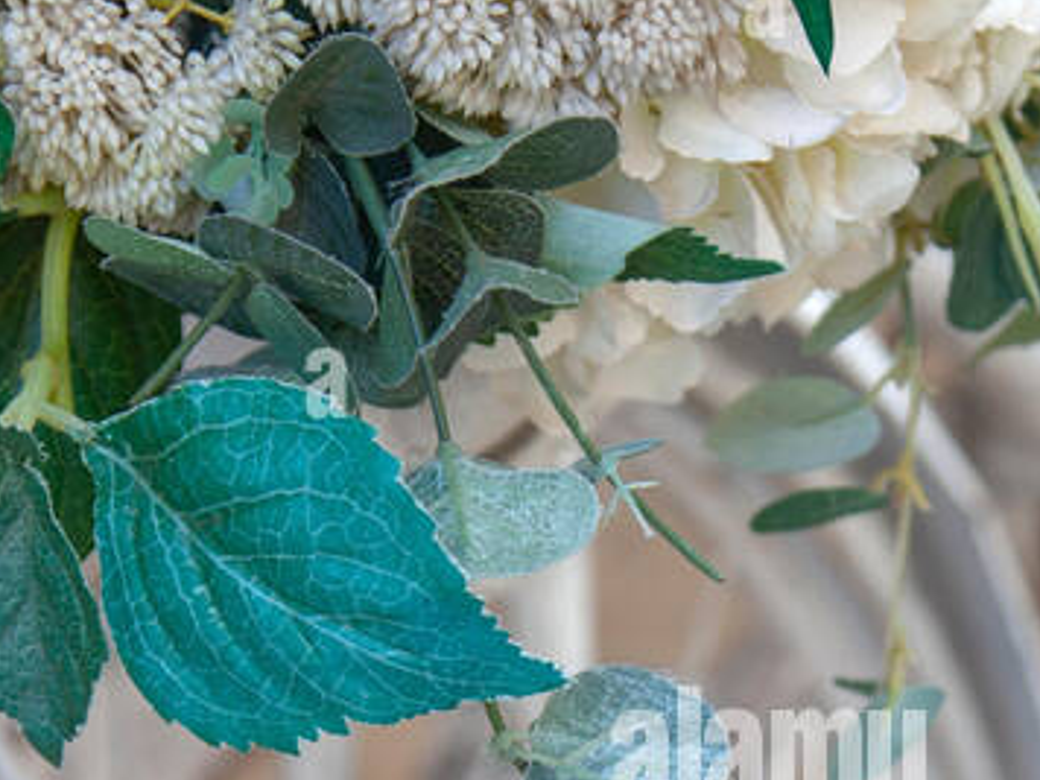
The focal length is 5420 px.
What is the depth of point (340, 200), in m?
0.843
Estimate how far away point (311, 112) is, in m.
0.834
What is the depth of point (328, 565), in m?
0.783
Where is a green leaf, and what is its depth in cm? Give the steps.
Position in the image: (281, 571)
Edges: (94, 436), (544, 690)
Size in the image = √((544 - 94)² + (690 - 436)²) = 517 px
Actual size ≈ 7.5 cm
Depth = focal length × actual size / size in the image = 5420 × 7.5 / 517 = 78.6 cm
